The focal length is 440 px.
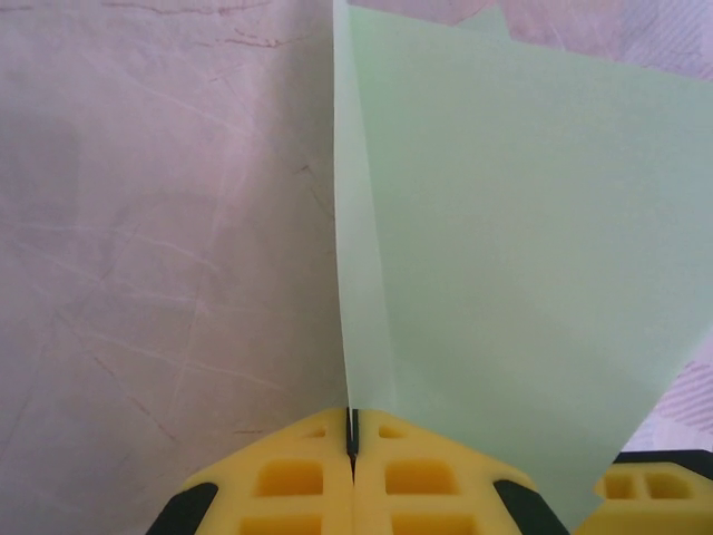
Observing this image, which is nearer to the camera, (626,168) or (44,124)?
(44,124)

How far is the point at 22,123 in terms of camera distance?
6.0 cm

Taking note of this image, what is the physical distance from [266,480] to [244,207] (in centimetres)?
4.8

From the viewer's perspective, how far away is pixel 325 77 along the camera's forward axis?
91mm

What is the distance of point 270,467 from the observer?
69 mm

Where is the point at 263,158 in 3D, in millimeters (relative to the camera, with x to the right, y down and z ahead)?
(-17, -21, 84)

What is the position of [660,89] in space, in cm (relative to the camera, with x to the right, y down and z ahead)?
(8.2, -4.8, 11.5)

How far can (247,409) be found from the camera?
0.295ft

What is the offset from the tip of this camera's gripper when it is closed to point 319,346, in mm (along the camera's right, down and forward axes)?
(-8, -18, 7)

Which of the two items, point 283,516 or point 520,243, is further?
point 520,243

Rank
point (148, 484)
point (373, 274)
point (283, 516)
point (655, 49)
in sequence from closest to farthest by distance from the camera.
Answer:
point (283, 516) → point (148, 484) → point (373, 274) → point (655, 49)

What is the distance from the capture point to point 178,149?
0.242ft

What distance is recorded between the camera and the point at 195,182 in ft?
0.251

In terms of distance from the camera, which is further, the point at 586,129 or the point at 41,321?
the point at 586,129

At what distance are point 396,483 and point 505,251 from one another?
0.223 feet

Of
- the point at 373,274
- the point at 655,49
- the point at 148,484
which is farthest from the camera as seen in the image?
the point at 655,49

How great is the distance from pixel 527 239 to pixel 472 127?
0.107 feet

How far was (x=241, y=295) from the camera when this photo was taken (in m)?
0.085

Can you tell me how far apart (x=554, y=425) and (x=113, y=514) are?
105 millimetres

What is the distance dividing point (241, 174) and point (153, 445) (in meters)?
0.052

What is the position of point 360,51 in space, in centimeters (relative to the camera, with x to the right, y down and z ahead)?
(0.2, -4.8, 9.7)

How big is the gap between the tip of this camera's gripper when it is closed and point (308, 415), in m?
0.013

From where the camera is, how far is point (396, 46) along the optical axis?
10.1 centimetres

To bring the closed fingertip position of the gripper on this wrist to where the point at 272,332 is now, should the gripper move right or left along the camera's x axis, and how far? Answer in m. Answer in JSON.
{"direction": "left", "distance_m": 0.017}

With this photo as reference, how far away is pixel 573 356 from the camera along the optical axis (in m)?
0.118

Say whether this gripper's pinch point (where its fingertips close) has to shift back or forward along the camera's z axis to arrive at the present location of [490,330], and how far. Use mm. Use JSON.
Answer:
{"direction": "forward", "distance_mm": 23}
